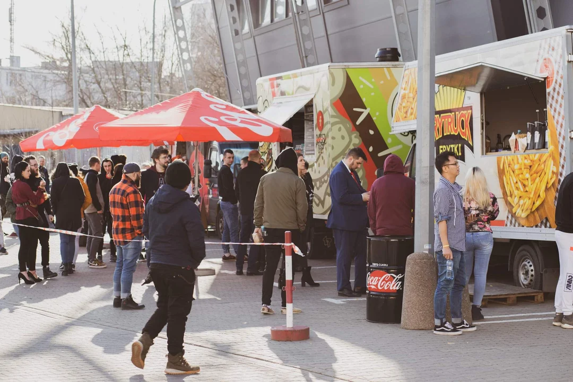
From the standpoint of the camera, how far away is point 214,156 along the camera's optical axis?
18219 mm

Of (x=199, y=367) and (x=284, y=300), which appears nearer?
(x=199, y=367)

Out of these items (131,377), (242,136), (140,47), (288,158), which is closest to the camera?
(131,377)

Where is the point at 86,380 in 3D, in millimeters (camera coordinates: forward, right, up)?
(6770, -1652, -1564)

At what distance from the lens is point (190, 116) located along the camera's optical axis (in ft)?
39.9

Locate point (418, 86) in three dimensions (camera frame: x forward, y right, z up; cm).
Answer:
(909, 146, 115)

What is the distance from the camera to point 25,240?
12.6 m

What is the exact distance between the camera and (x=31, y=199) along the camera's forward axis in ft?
41.3

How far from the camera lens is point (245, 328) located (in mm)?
9000

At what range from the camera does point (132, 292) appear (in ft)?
38.7

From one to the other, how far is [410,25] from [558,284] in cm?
1139

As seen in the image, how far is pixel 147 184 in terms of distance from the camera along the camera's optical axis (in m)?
13.7

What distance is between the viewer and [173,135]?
11.8 meters

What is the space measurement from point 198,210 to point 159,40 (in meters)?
46.7

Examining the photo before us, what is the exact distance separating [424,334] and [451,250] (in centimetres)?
93

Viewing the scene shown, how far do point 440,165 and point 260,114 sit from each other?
837 cm

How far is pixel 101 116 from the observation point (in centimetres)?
1712

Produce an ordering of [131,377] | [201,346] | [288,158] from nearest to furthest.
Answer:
[131,377] → [201,346] → [288,158]

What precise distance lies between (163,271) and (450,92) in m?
6.66

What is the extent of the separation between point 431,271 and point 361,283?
2.56m

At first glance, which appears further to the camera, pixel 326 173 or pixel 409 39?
pixel 409 39

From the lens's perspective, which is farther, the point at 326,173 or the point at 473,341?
the point at 326,173

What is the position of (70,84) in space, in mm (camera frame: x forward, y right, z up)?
(52938, -13910, 6895)
